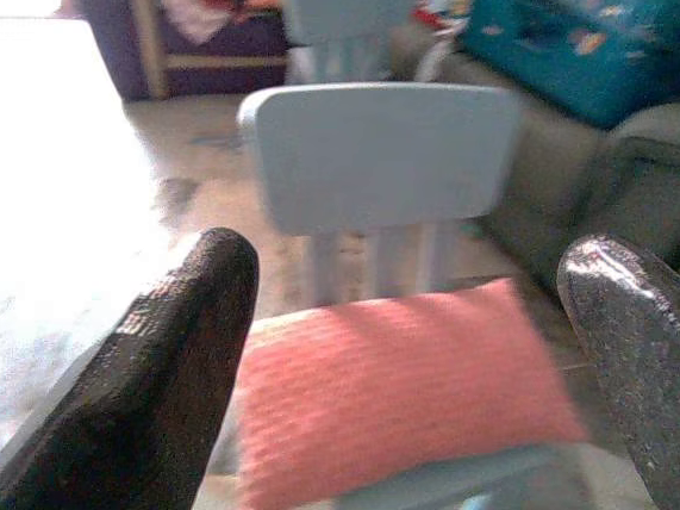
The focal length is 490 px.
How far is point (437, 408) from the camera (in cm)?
57.0
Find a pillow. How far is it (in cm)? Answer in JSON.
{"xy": [401, 385], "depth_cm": 57.7}
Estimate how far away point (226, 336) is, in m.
0.08
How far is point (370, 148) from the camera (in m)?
0.62
